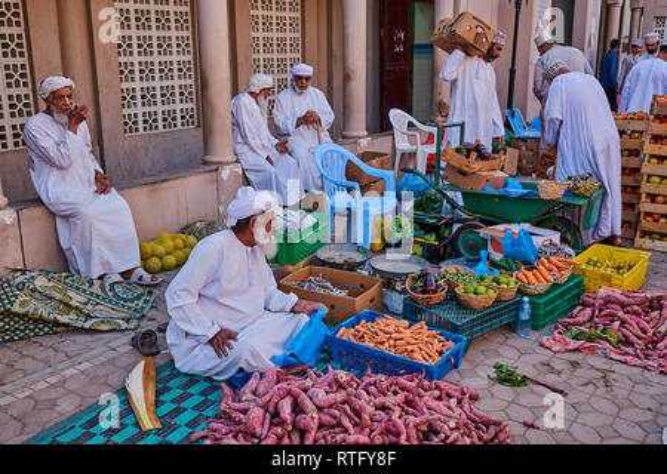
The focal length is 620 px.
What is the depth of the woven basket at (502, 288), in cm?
496.9
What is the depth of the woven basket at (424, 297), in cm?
488.7
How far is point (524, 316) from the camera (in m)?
5.117
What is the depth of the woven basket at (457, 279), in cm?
535.5
